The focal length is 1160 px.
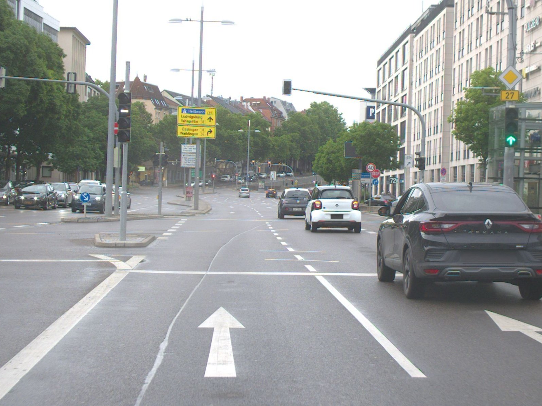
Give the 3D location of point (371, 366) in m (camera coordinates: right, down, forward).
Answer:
(0.86, 1.39, 9.94)

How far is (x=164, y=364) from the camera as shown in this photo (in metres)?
10.2

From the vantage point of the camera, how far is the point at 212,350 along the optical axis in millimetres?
10834

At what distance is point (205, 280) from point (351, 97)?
122 ft

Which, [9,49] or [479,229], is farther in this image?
[9,49]

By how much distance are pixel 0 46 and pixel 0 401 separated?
66.7 metres

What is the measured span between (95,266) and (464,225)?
846cm

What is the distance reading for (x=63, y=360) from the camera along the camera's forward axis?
10172 millimetres

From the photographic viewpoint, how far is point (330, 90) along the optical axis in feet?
179

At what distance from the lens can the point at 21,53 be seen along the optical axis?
72.3 meters

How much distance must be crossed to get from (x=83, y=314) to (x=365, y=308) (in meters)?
3.51

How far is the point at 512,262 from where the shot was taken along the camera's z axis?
46.6 ft

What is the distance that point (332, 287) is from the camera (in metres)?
17.2

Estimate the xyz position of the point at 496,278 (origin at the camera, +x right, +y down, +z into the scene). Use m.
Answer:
(2.74, 0.91, 14.17)

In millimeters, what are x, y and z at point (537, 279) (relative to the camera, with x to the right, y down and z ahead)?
(3249, 924, 14215)

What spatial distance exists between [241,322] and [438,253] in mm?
2775

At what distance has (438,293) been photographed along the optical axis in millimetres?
14398

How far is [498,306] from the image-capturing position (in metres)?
15.0

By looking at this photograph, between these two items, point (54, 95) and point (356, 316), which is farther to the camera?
point (54, 95)

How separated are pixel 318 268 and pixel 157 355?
10.3 metres

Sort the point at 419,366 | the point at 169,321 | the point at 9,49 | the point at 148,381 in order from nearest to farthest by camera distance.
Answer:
the point at 148,381
the point at 419,366
the point at 169,321
the point at 9,49

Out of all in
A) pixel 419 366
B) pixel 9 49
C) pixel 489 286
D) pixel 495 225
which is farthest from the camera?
pixel 9 49

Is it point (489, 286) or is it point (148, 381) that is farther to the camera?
point (489, 286)
